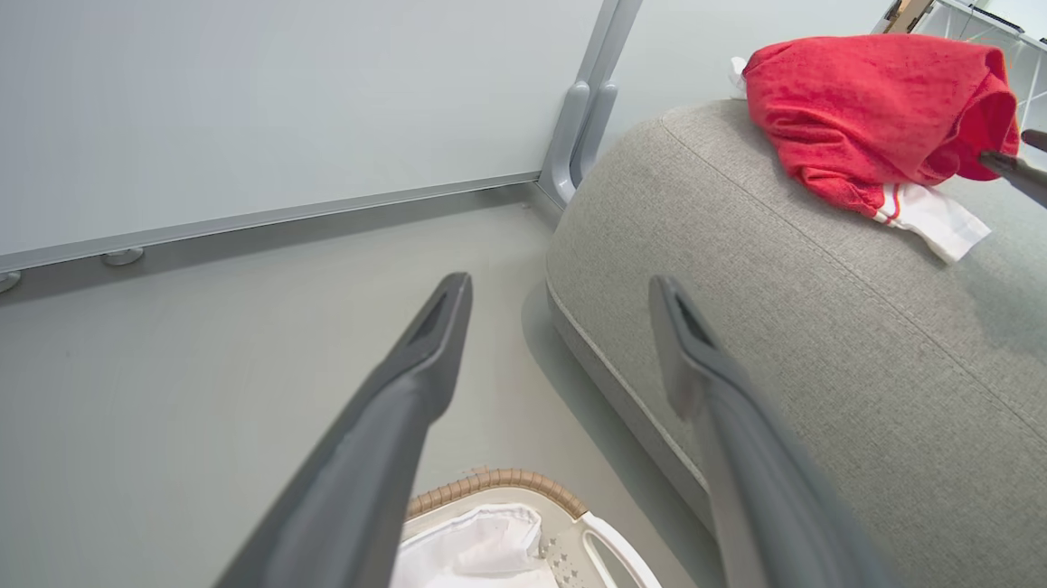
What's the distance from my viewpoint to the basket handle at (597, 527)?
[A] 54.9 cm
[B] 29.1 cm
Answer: [B] 29.1 cm
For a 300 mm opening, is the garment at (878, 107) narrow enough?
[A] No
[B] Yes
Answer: [B] Yes
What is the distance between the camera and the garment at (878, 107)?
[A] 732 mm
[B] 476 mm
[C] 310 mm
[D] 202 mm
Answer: [C] 310 mm
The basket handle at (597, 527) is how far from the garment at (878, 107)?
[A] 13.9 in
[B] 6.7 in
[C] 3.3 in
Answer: [A] 13.9 in
